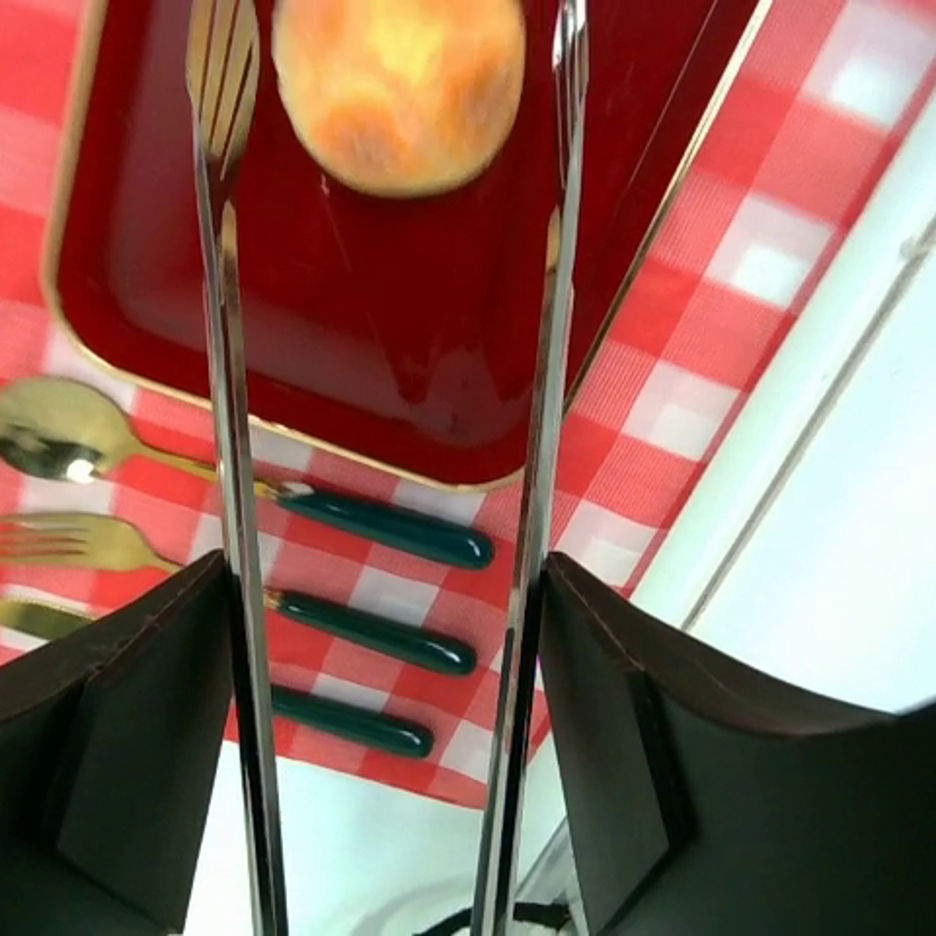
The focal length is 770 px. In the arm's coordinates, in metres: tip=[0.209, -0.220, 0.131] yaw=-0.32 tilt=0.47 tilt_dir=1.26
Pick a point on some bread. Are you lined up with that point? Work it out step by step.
Bread: at (400, 88)
Where the gripper would land: (398, 384)
Error right in the image ≈ 0.003 m
Error up in the image ≈ 0.089 m
Image right, in the arm's axes = (cos(yaw), sin(yaw)) = (cos(-0.32), sin(-0.32)) = (0.949, -0.315)
Image up, in the arm's axes = (-sin(yaw), cos(yaw)) = (0.315, 0.949)
Move = error right * image right + error up * image up = 0.003 * (0.949, -0.315) + 0.089 * (0.315, 0.949) = (0.031, 0.084) m
New position = tip + move = (0.209, -0.220) + (0.031, 0.084) = (0.240, -0.136) m
Distance to move = sqrt(0.031^2 + 0.084^2) = 0.090 m
Lined up (within 0.02 m)? 0.090 >= 0.02, so no
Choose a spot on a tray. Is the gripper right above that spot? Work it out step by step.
Tray: at (392, 312)
Where the gripper would land: (398, 384)
Error right in the image ≈ -0.001 m
Error up in the image ≈ 0.024 m
Image right, in the arm's axes = (cos(yaw), sin(yaw)) = (cos(-0.32), sin(-0.32)) = (0.949, -0.315)
Image up, in the arm's axes = (-sin(yaw), cos(yaw)) = (0.315, 0.949)
Move = error right * image right + error up * image up = -0.001 * (0.949, -0.315) + 0.024 * (0.315, 0.949) = (0.007, 0.023) m
New position = tip + move = (0.209, -0.220) + (0.007, 0.023) = (0.216, -0.197) m
Distance to move = sqrt(0.007^2 + 0.023^2) = 0.024 m
Lined up (within 0.02 m)? 0.024 >= 0.02, so no
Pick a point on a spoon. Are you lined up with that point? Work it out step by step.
Spoon: at (53, 428)
Where the gripper would land: (398, 384)
Error right in the image ≈ -0.120 m
Error up in the image ≈ -0.014 m
Image right, in the arm's axes = (cos(yaw), sin(yaw)) = (cos(-0.32), sin(-0.32)) = (0.949, -0.315)
Image up, in the arm's axes = (-sin(yaw), cos(yaw)) = (0.315, 0.949)
Move = error right * image right + error up * image up = -0.120 * (0.949, -0.315) + (-0.014) * (0.315, 0.949) = (-0.118, 0.025) m
New position = tip + move = (0.209, -0.220) + (-0.118, 0.025) = (0.091, -0.195) m
Distance to move = sqrt((-0.118)^2 + 0.025^2) = 0.121 m
Lined up (within 0.02 m)? 0.121 >= 0.02, so no
